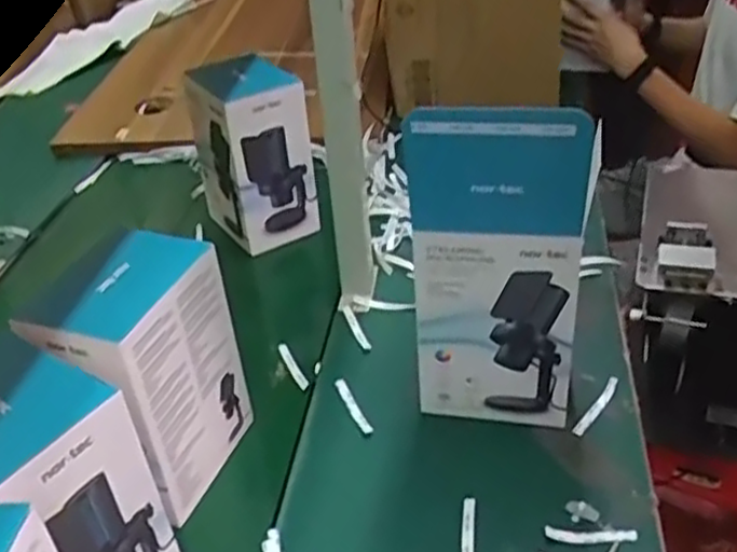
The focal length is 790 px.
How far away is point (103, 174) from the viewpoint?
4.412 ft

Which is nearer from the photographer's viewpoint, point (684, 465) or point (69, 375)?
point (69, 375)

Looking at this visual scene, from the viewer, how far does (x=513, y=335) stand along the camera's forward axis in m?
0.755

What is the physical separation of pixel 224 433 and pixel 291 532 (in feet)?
0.432

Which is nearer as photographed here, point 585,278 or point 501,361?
point 501,361

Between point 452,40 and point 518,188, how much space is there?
2.482ft

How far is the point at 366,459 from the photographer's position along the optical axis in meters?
0.798

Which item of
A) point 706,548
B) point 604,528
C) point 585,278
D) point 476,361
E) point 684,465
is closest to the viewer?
point 604,528

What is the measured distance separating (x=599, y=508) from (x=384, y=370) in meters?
0.283

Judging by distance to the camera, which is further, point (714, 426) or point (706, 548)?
point (706, 548)

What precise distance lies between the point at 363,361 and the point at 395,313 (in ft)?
0.267

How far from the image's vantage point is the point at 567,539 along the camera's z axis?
27.74 inches

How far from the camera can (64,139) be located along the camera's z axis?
1.427 m

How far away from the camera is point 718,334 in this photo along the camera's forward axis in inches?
40.54

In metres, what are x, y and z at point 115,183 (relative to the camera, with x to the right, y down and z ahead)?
(-0.440, -0.161, 1.370)

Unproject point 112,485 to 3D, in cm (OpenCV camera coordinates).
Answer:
(-19.3, 15.8, 59.3)

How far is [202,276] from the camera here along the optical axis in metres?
0.719

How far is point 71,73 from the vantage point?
1.753m

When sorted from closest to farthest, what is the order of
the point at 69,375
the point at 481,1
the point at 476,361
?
1. the point at 69,375
2. the point at 476,361
3. the point at 481,1

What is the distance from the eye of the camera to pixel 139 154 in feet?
4.538

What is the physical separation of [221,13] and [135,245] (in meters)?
1.270

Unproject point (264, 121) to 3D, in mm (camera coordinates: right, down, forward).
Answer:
(-135, -202, 1028)

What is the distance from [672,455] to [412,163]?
75.1cm
